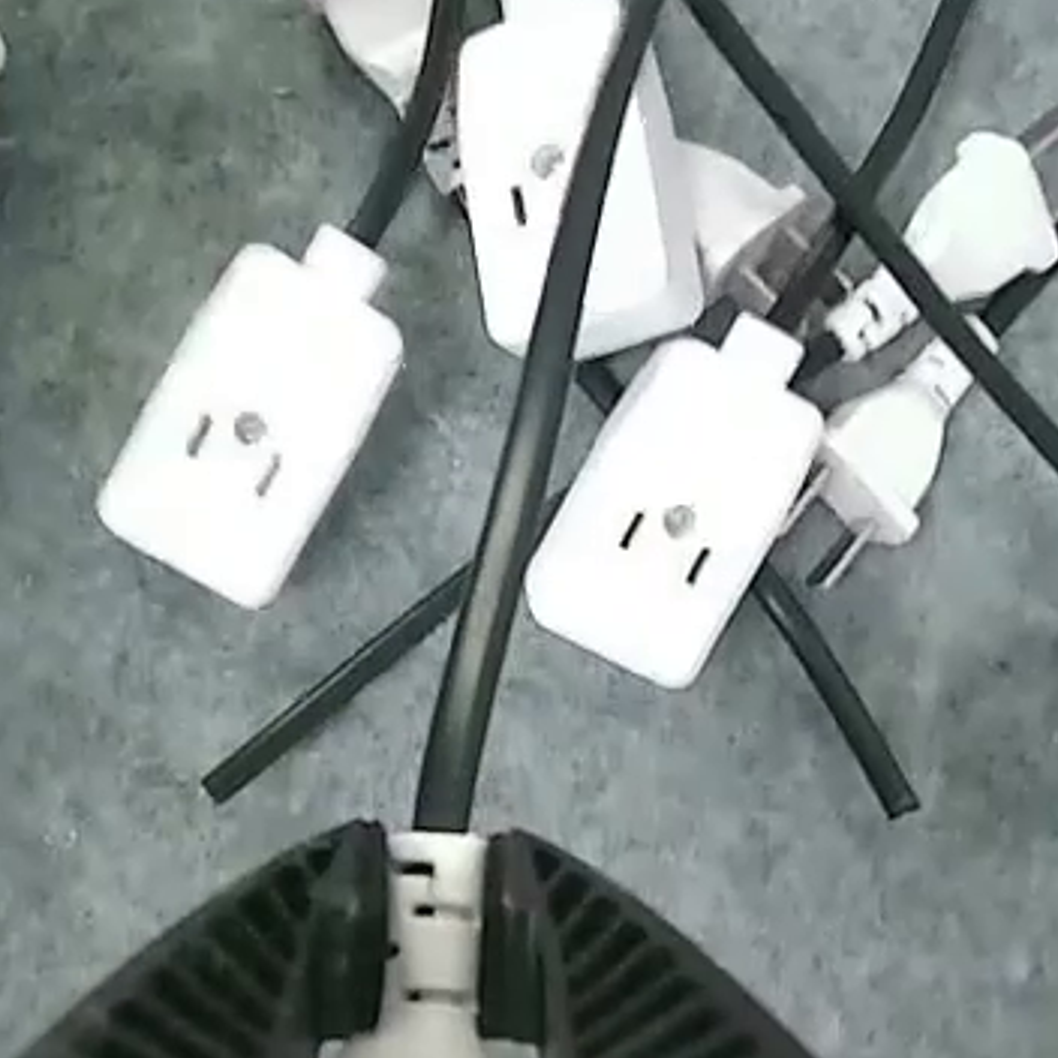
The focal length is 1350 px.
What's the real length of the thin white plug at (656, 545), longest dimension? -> My estimate is 0.058 m.
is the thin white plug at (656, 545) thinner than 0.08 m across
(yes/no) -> yes
